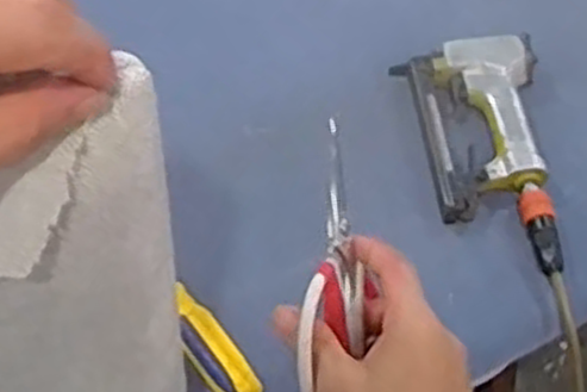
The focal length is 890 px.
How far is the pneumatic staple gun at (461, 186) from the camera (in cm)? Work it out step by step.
Opposite edges: (509, 34), (544, 275)
Physical span ≈ 22.2 cm
Span in the image = √((544 − 509)² + (275 − 34)²) = 244 px
Depth = focal length × physical span ÷ span in the image = 890 × 22.2 ÷ 244 = 81.0 cm
